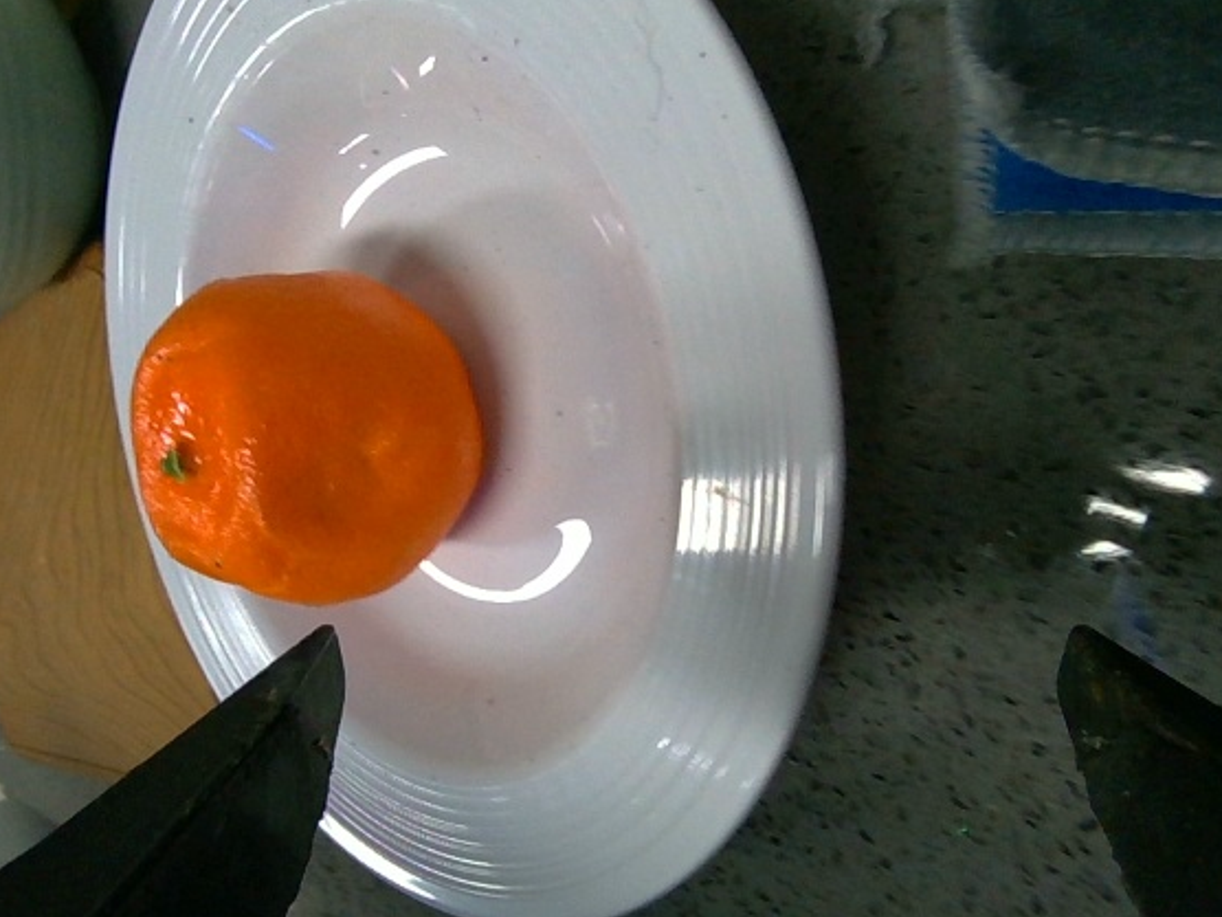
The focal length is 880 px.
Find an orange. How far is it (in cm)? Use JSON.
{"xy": [310, 440], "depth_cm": 16.1}
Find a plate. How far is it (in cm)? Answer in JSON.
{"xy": [502, 117], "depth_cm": 17.4}
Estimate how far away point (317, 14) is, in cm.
17.9
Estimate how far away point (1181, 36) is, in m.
0.102
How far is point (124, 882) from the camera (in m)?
0.063
